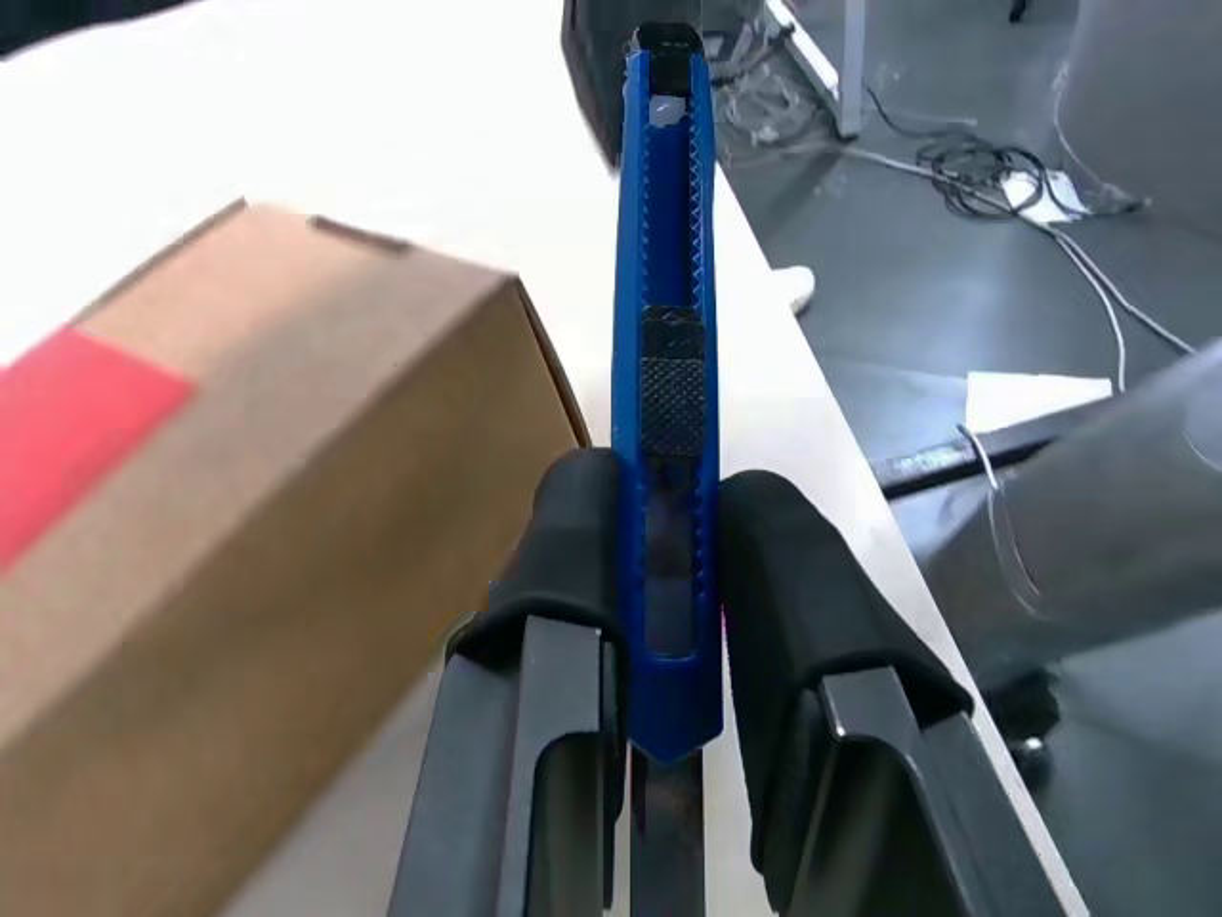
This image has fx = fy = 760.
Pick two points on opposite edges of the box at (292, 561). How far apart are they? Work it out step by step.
True size: about 12.8 cm
Endpoints: (292, 214), (292, 824)
Apparent size = 824 - 214 = 610 px
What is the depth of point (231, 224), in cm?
17.6
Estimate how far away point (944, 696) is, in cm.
6.2
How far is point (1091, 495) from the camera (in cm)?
34.0
